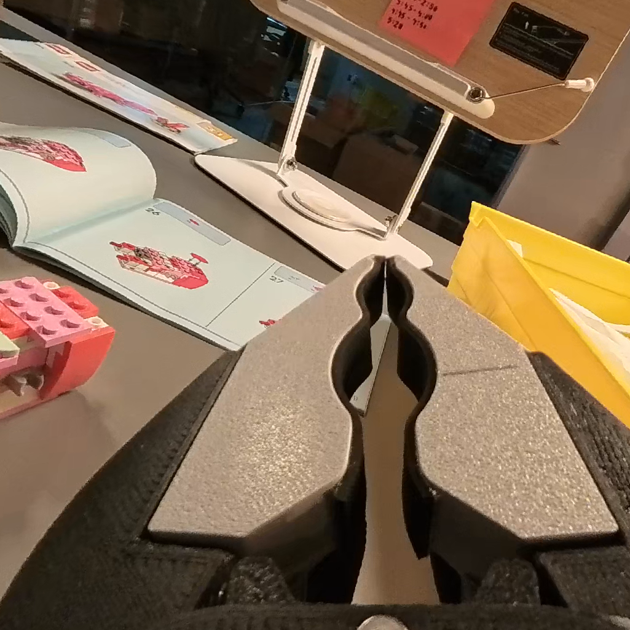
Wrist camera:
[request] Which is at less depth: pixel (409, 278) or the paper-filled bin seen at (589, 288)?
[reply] pixel (409, 278)
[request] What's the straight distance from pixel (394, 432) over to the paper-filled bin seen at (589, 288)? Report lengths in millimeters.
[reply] 218 mm
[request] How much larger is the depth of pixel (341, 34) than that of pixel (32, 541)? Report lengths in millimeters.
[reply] 255 mm
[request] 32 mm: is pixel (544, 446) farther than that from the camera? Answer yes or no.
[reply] yes
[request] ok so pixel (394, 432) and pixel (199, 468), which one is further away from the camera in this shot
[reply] pixel (394, 432)
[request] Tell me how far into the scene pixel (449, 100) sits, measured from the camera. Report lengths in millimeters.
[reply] 393 mm
